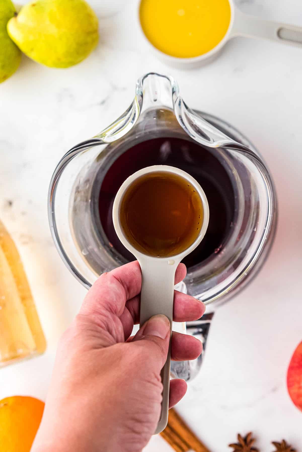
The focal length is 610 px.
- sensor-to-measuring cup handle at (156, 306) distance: 375 mm
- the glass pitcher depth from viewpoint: 447 mm
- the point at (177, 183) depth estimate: 416 mm
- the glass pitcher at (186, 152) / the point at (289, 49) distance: 118 mm
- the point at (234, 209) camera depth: 446 mm
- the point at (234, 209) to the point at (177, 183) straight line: 56 mm
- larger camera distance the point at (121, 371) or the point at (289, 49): The point at (289, 49)
